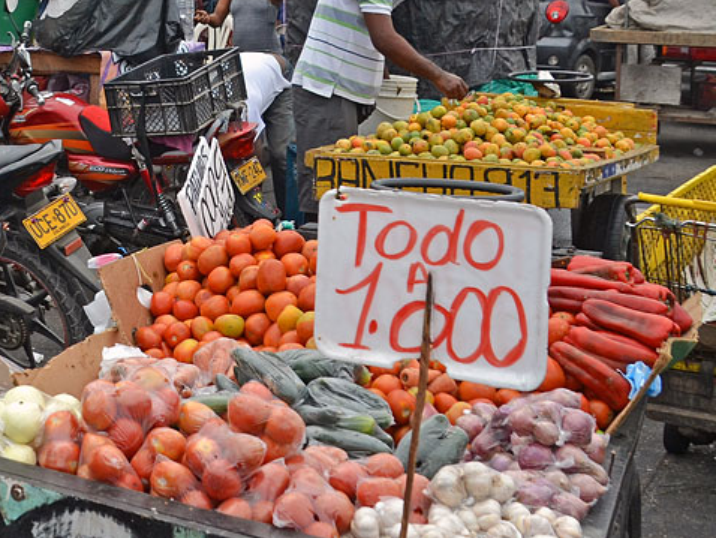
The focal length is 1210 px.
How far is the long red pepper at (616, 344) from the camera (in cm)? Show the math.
Endpoints: (568, 332), (654, 363)
Real size ≈ 26.8 cm
Size in pixels = √((654 - 568)² + (363 - 332)²) = 91 px
Depth = focal length · real size / size in pixels = 1210 · 26.8 / 91 = 356.4 cm
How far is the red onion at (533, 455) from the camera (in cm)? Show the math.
Endpoints: (516, 457), (554, 457)
Real size ≈ 9.5 cm
Size in pixels = 554 - 516 = 38 px
Depth = focal length · real size / size in pixels = 1210 · 9.5 / 38 = 302.5 cm
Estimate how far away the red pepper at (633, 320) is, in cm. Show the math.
Endpoints: (583, 303), (670, 336)
Real size ≈ 28.3 cm
Size in pixels = √((670 - 583)² + (336 - 303)²) = 93 px
Depth = focal length · real size / size in pixels = 1210 · 28.3 / 93 = 368.2 cm
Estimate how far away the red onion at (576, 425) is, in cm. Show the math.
Endpoints: (578, 409), (578, 445)
Real size ≈ 9.1 cm
Size in pixels = 445 - 409 = 36 px
Depth = focal length · real size / size in pixels = 1210 · 9.1 / 36 = 305.9 cm
